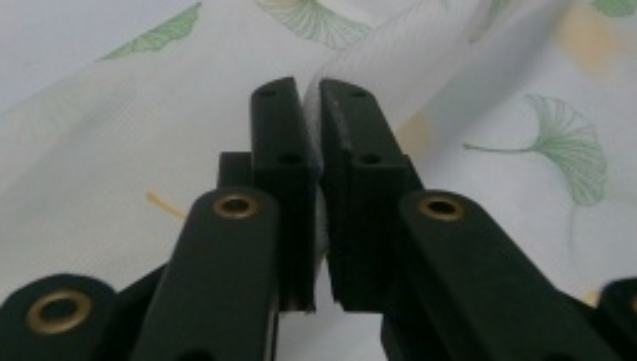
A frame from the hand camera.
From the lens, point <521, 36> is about 272 mm away.
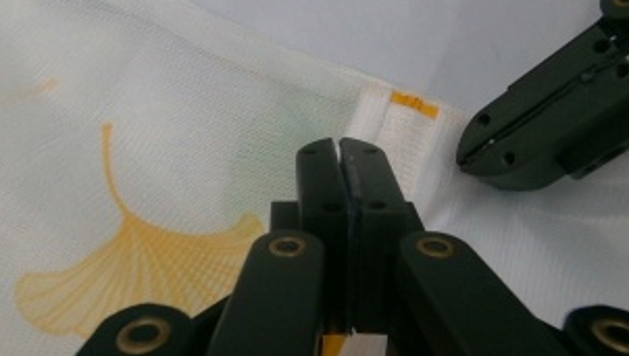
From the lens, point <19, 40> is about 126 mm away.
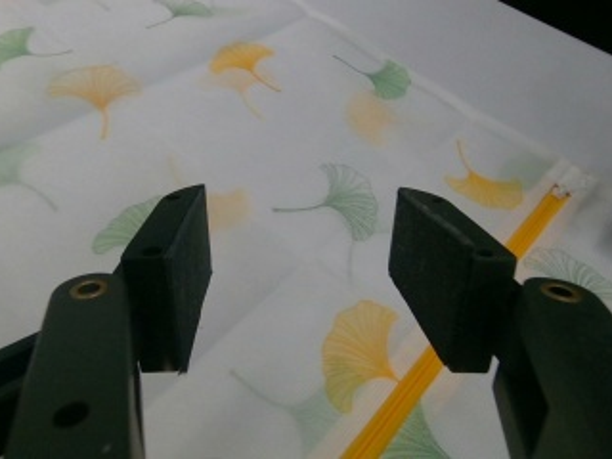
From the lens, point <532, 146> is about 305 mm away.
